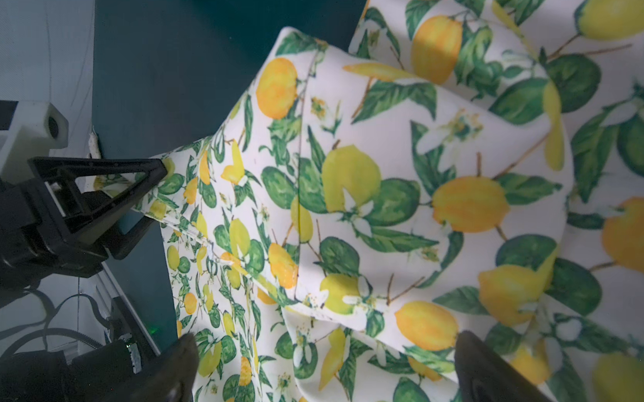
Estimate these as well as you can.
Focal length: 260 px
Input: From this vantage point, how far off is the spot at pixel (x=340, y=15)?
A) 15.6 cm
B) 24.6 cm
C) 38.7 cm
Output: A
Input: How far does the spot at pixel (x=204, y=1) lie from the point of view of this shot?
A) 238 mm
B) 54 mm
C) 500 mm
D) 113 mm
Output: A
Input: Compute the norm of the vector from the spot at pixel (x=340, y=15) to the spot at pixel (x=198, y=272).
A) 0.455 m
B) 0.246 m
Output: B
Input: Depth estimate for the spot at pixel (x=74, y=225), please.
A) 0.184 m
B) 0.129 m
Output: A
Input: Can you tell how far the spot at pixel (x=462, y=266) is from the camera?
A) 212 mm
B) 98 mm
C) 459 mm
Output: B
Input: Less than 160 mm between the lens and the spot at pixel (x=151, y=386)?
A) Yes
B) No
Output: A
